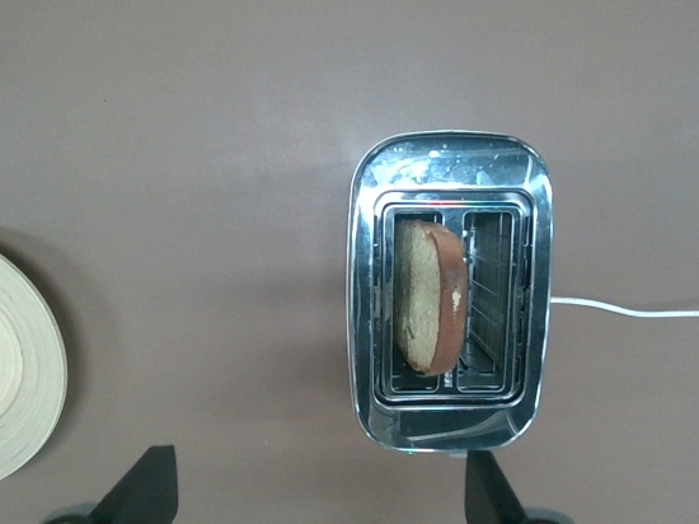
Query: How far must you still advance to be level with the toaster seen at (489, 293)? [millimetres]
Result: 250mm
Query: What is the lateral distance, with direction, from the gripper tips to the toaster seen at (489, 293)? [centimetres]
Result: 12.2cm right
